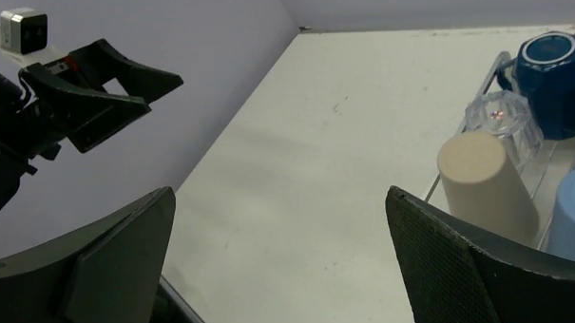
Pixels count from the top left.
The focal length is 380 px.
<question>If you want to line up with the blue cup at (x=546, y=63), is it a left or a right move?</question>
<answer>The blue cup at (x=546, y=63)? right.</answer>
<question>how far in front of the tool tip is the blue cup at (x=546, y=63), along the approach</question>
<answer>The blue cup at (x=546, y=63) is 22.1 cm ahead.</answer>
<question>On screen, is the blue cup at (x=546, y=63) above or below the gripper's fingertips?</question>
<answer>In the picture, the blue cup at (x=546, y=63) is above the gripper's fingertips.</answer>
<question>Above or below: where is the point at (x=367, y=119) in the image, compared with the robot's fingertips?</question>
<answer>In the image, the point at (x=367, y=119) is above the robot's fingertips.</answer>
